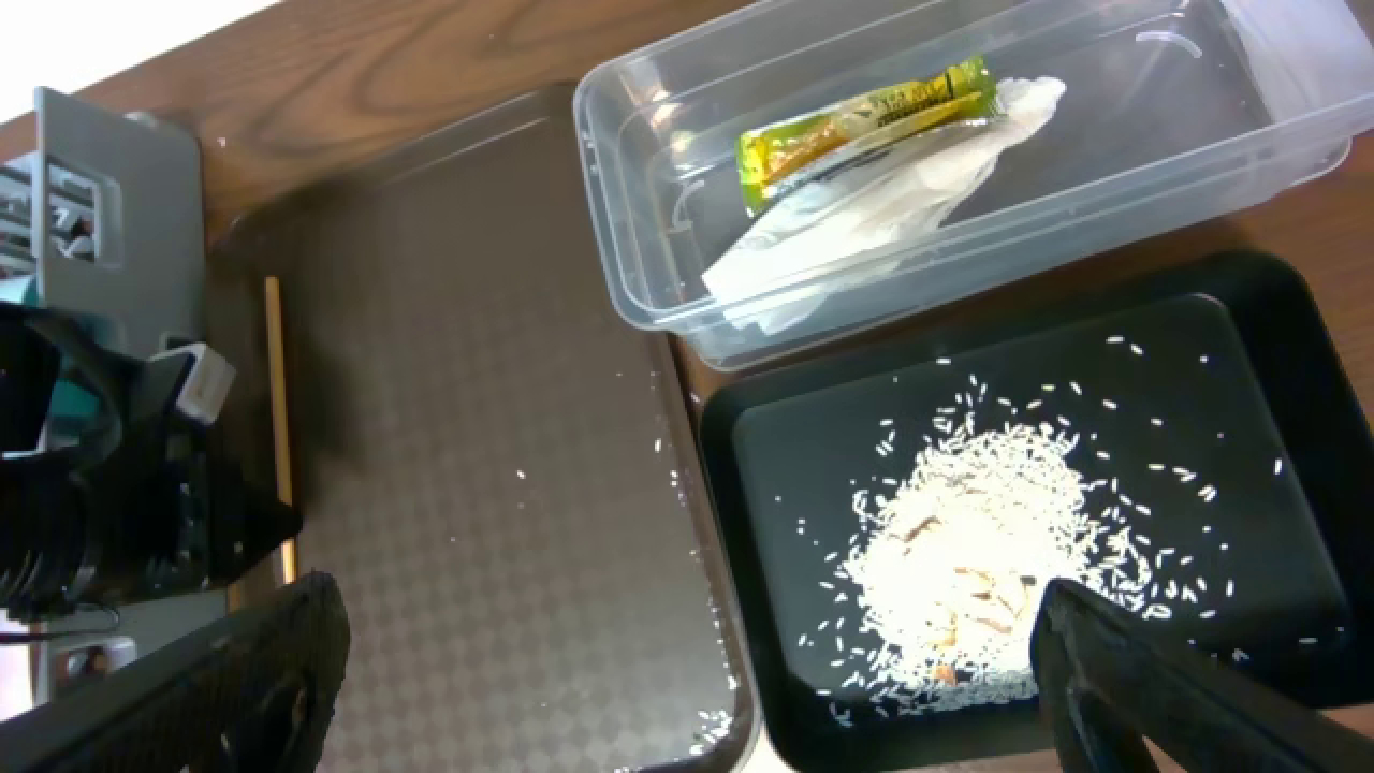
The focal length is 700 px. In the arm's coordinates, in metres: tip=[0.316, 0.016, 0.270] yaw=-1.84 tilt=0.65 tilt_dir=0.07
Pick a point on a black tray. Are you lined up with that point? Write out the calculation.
Black tray: at (1256, 406)
Where the gripper would land if it went straight down: (815, 547)
Error right in the image ≈ 0.204 m
Error up in the image ≈ 0.067 m
Image right, in the arm's axes = (cos(yaw), sin(yaw)) = (cos(-1.84), sin(-1.84)) = (-0.266, -0.964)
Image up, in the arm's axes = (-sin(yaw), cos(yaw)) = (0.964, -0.266)
Move = error right · image right + error up · image up = 0.204 · (-0.266, -0.964) + 0.067 · (0.964, -0.266) = (0.010, -0.214) m
New position = tip + move = (0.316, 0.016) + (0.010, -0.214) = (0.326, -0.198) m
Distance to move = √(0.010² + (-0.214)²) = 0.214 m
Lined up (within 0.02 m)? 0.214 ≥ 0.02, so no
